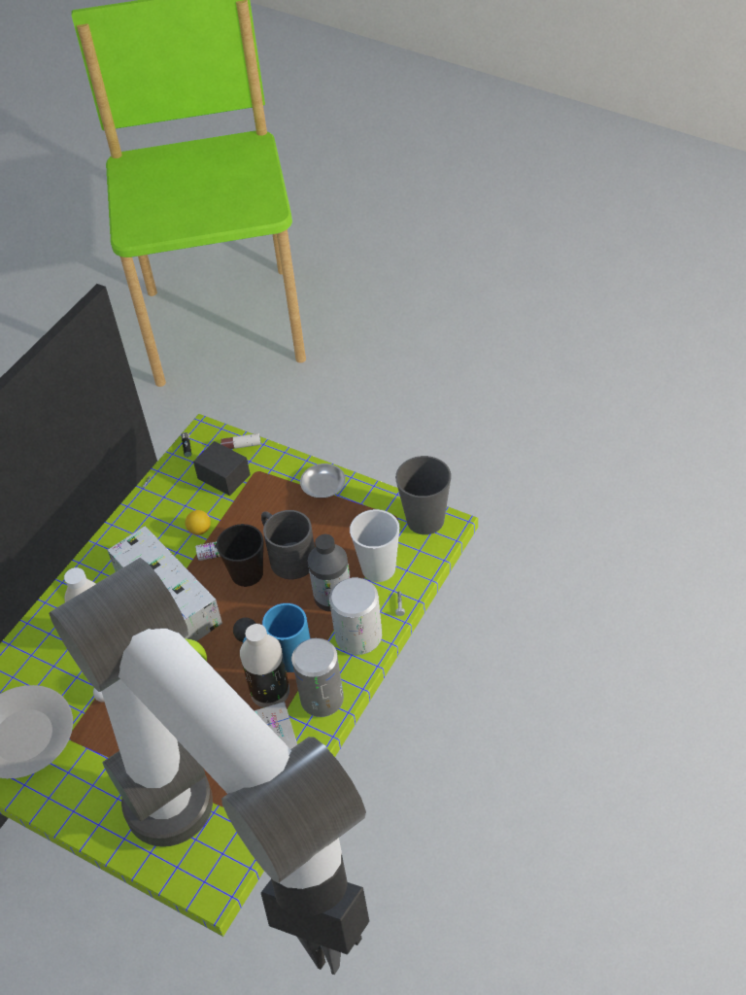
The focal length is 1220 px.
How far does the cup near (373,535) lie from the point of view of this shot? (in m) 2.00 metres
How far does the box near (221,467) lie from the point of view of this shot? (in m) 2.12 metres
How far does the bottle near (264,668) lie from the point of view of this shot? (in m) 1.77 metres
